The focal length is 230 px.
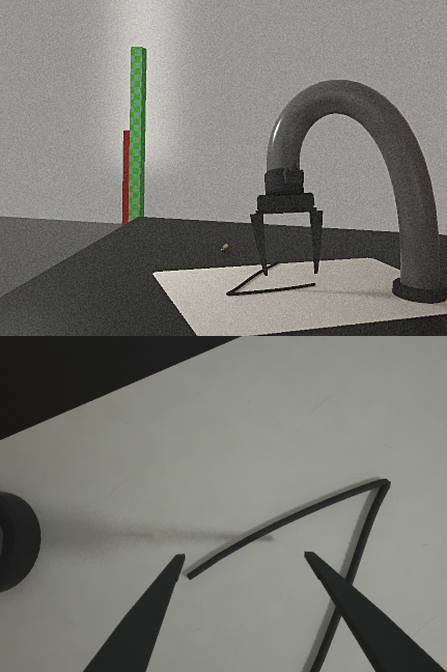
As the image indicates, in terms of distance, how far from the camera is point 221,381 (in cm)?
19.9

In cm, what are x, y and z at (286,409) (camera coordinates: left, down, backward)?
(-5.3, -7.9, -19.0)

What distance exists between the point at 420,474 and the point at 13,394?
0.365 m

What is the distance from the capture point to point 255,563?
18.1 cm

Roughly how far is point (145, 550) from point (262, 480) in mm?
113

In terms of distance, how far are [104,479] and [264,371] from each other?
6.64 inches

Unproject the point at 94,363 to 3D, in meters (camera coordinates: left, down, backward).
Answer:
(0.120, -0.131, -0.216)

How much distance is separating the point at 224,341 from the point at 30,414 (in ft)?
0.631

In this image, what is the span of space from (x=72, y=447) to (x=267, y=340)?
19.8cm

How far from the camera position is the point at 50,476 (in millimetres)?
208

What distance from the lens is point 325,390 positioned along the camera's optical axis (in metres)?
0.188

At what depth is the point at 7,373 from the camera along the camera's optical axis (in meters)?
0.225

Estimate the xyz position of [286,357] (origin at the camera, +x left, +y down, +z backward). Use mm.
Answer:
(-55, -125, -194)

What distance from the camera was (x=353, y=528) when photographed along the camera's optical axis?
0.574 feet

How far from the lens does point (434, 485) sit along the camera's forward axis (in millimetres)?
171

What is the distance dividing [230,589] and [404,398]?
8.21 inches

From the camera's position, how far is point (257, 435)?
191 millimetres

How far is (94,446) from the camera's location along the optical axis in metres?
0.206
